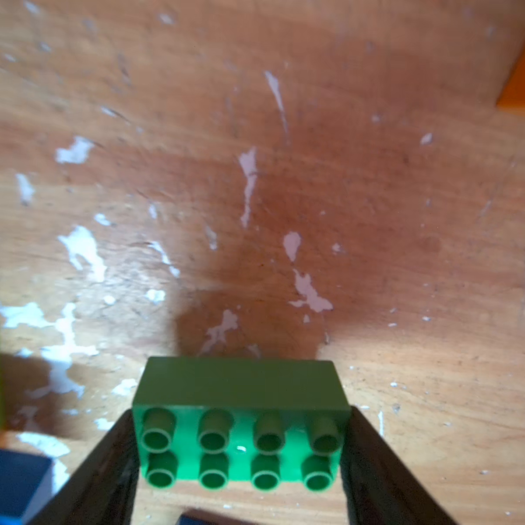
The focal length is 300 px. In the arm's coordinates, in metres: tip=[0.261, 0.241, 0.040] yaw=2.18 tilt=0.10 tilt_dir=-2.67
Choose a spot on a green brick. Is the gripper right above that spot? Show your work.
Green brick: at (242, 409)
Spot straight below the gripper: (244, 424)
Offset right in the picture ≈ -0.001 m
Offset up in the picture ≈ 0.016 m
Picture right, in the arm's axes = (cos(yaw), sin(yaw)) = (cos(2.18), sin(2.18)) = (-0.572, 0.820)
Picture up, in the arm's axes = (-sin(yaw), cos(yaw)) = (-0.820, -0.572)
Move = offset right × picture right + offset up × picture up = -0.001 × (-0.572, 0.820) + 0.016 × (-0.820, -0.572) = (-0.013, -0.010) m
Goal = tip + move = (0.261, 0.241) + (-0.013, -0.010) = (0.248, 0.231) m
Distance to move = √((-0.013)² + (-0.010)²) = 0.016 m
Lined up (within 0.02 m)? 0.016 < 0.02, so yes
